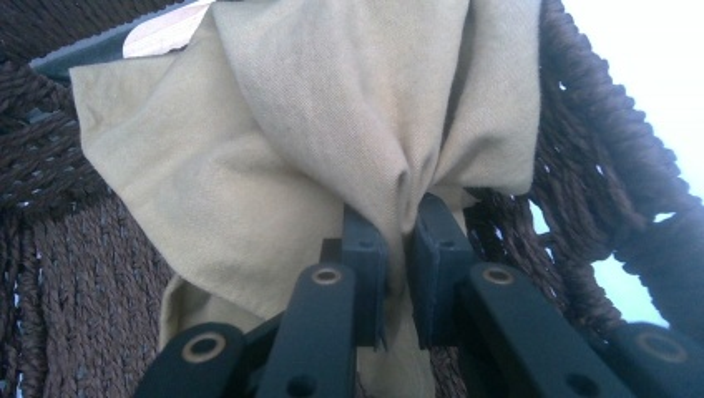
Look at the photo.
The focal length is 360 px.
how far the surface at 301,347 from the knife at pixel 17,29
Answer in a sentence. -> I can't find the knife in this picture.
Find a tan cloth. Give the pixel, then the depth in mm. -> 299,141, 88 mm
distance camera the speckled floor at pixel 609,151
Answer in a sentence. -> I can't find the speckled floor in this picture.
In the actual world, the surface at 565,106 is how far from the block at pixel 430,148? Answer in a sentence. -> I don't see any block in this image.
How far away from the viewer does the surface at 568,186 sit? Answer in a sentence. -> The surface at 568,186 is at a depth of 108 mm.
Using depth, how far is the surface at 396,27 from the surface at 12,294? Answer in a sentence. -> Between the surface at 396,27 and the surface at 12,294, the distance is 242 mm.
